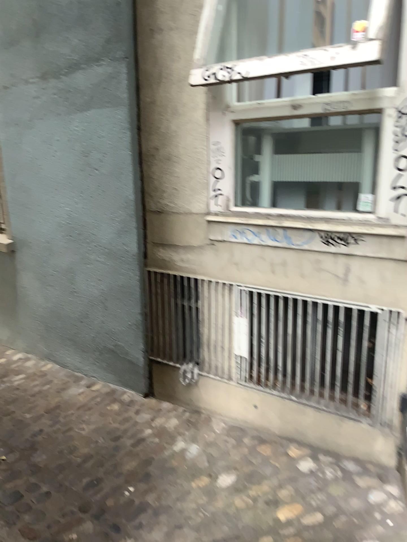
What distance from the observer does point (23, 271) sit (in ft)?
12.9

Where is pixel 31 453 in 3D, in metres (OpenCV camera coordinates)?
(-0.98, 1.08, 2.58)

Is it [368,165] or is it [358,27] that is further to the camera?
[358,27]

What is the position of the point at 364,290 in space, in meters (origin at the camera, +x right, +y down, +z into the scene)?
(0.74, 0.12, 2.07)

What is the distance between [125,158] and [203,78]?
0.85 m

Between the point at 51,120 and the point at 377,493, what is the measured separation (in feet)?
9.81

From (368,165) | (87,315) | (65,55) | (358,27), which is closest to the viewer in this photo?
(368,165)

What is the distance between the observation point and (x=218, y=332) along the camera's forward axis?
2639mm

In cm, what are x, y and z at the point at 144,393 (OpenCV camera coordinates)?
(-40, 88, 309)

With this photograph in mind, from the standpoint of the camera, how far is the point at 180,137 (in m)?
2.53

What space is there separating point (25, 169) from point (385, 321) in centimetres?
287

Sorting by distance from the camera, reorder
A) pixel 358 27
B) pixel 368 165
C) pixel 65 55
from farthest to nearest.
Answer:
pixel 65 55
pixel 358 27
pixel 368 165

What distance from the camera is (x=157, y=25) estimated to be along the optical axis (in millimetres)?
2469

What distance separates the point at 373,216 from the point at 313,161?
1.81ft

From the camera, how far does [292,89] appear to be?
2.38 meters

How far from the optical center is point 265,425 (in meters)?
2.53

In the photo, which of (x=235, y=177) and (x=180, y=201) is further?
(x=180, y=201)

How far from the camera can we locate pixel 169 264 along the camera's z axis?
2.75 meters

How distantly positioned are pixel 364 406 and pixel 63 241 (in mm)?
2338

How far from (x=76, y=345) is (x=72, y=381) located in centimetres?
27

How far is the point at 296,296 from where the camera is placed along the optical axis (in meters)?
2.32

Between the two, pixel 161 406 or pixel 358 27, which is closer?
pixel 358 27

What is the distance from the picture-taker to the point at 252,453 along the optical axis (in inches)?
94.5
